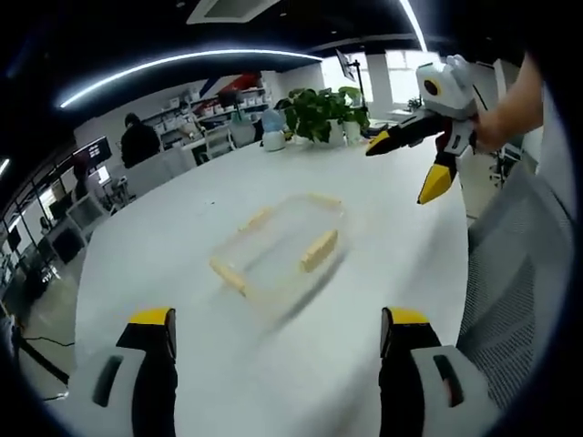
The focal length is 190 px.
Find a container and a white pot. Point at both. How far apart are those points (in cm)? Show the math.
Container: at (276, 261), depth ~ 29.3 cm
White pot: at (351, 127), depth ~ 70.2 cm
Difference across the image ~ 52.7 cm
Depth difference = 70.2 - 29.3 = 40.9 cm
Total distance = sqrt(difference across the image**2 + depth difference**2) = sqrt(52.7**2 + 40.9**2) = 66.7 cm
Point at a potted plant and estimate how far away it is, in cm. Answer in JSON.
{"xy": [316, 116], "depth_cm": 68.9}
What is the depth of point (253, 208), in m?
0.451
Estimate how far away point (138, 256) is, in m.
0.371
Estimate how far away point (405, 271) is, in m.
0.225
